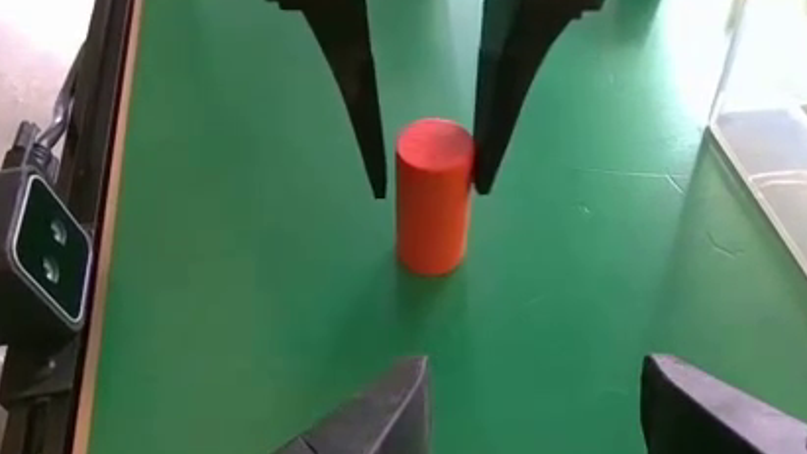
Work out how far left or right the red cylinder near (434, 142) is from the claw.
2.9 cm left

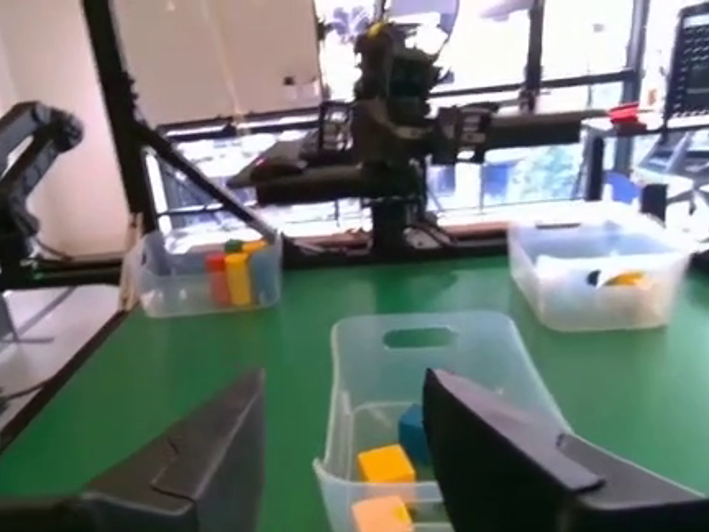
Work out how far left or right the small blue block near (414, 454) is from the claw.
6.7 cm right

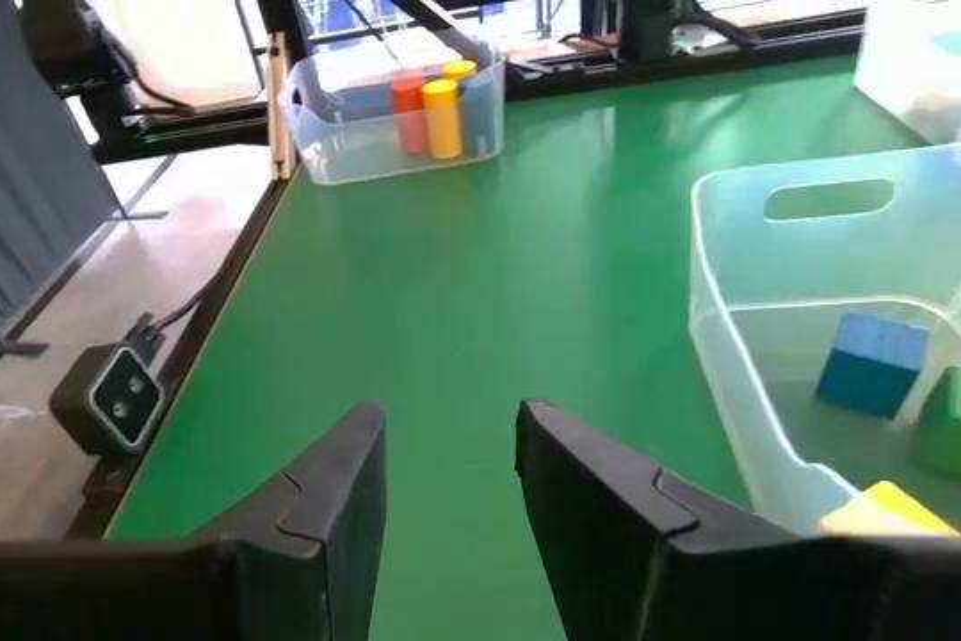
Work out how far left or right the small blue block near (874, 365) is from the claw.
18.2 cm right

